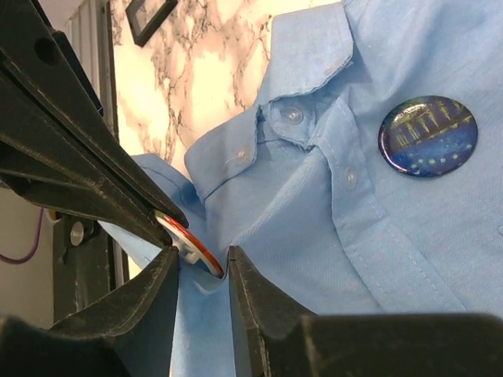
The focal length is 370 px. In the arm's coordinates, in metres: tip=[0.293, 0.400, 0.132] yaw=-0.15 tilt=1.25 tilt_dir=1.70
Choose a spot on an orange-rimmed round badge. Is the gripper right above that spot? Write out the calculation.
Orange-rimmed round badge: at (193, 250)
Going straight down, the gripper lands at: (202, 254)
Offset right in the image ≈ 0.004 m
Offset up in the image ≈ 0.000 m
Image right, in the arm's axes = (cos(yaw), sin(yaw)) = (cos(-0.15), sin(-0.15)) = (0.989, -0.149)
Image up, in the arm's axes = (-sin(yaw), cos(yaw)) = (0.149, 0.989)
Move = offset right * image right + offset up * image up = 0.004 * (0.989, -0.149) + 0.000 * (0.149, 0.989) = (0.004, -0.001) m
Target = tip + move = (0.293, 0.400) + (0.004, -0.001) = (0.297, 0.399) m
Length of the move = sqrt(0.004^2 + (-0.001)^2) = 0.004 m
Lined up (within 0.02 m)? 0.004 < 0.02, so yes
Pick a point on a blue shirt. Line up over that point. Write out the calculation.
Blue shirt: at (294, 185)
Going straight down, the gripper lands at: (202, 254)
Offset right in the image ≈ 0.020 m
Offset up in the image ≈ 0.036 m
Image right, in the arm's axes = (cos(yaw), sin(yaw)) = (cos(-0.15), sin(-0.15)) = (0.989, -0.149)
Image up, in the arm's axes = (-sin(yaw), cos(yaw)) = (0.149, 0.989)
Move = offset right * image right + offset up * image up = 0.020 * (0.989, -0.149) + 0.036 * (0.149, 0.989) = (0.025, 0.033) m
Target = tip + move = (0.293, 0.400) + (0.025, 0.033) = (0.318, 0.433) m
Length of the move = sqrt(0.025^2 + 0.033^2) = 0.041 m
Already lined up (within 0.02 m)? 0.041 >= 0.02, so no
